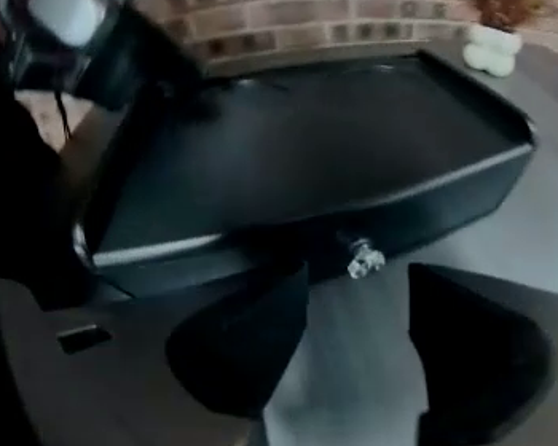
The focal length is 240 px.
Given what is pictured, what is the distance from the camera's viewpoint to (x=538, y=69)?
243mm

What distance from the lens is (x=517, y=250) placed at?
12.9cm

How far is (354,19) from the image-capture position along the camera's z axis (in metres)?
0.412

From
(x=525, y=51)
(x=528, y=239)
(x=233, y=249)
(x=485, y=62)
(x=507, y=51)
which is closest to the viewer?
(x=233, y=249)

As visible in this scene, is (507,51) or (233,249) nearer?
(233,249)

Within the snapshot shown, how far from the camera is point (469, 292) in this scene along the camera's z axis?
6.0cm

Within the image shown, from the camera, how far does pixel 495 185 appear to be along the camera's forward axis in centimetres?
10.8

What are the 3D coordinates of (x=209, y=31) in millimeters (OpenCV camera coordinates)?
(-186, -409, 440)

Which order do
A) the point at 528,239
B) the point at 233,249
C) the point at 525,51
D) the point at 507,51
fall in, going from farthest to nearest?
the point at 525,51, the point at 507,51, the point at 528,239, the point at 233,249

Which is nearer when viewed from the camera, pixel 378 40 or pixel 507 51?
pixel 507 51

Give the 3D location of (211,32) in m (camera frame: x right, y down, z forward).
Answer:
(-0.182, -0.407, 0.443)

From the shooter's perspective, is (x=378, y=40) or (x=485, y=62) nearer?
(x=485, y=62)

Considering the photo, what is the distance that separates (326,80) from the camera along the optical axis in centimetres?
15.6

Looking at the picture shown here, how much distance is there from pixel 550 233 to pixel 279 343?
219 millimetres

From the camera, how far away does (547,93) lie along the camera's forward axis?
202mm

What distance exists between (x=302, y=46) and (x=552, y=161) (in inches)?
21.93

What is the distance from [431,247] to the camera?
152mm

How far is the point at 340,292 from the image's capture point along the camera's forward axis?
0.153 meters

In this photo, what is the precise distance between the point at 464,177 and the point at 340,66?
0.445 ft

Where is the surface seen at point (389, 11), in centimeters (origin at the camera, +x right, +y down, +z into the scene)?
(24.4, -50.4, 38.6)

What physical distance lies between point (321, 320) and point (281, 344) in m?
0.056

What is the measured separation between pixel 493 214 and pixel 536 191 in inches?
2.56

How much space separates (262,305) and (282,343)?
2.8 centimetres
